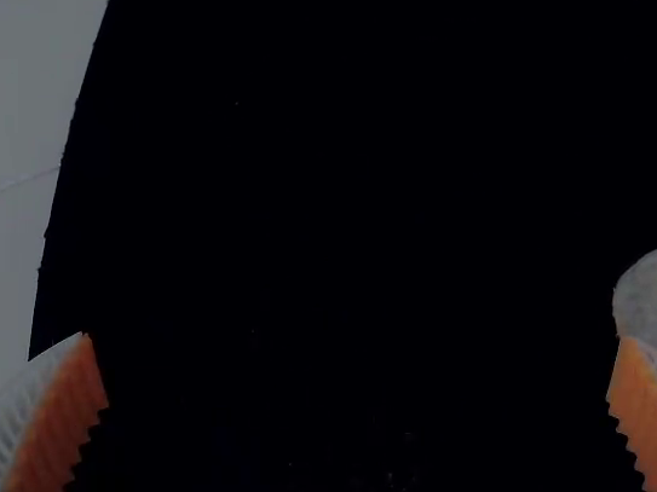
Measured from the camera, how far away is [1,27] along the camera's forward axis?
451 millimetres

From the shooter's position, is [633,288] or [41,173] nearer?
[633,288]

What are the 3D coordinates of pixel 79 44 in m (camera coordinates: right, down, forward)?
(-0.160, -0.127, 0.376)

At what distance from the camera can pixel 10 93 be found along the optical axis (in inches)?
15.40

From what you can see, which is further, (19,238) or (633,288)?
(19,238)

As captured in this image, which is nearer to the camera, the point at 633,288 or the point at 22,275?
the point at 633,288

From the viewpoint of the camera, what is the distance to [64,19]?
398mm

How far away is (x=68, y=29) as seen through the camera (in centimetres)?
39.0

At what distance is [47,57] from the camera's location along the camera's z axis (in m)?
0.387

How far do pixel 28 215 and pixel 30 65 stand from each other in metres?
0.130

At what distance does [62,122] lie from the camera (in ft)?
1.146

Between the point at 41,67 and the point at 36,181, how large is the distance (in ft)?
0.324

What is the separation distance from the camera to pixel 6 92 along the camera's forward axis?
39.4 cm

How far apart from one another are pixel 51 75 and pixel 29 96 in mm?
20

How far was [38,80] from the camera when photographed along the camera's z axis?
380 mm

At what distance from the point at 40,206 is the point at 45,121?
0.063 metres

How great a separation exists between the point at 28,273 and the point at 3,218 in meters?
0.053

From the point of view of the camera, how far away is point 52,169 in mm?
333

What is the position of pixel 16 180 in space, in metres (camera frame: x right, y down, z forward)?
(-0.184, -0.038, 0.347)

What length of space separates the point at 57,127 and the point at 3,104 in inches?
3.19

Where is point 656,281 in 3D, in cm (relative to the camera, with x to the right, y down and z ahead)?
(9.5, 1.0, 17.3)
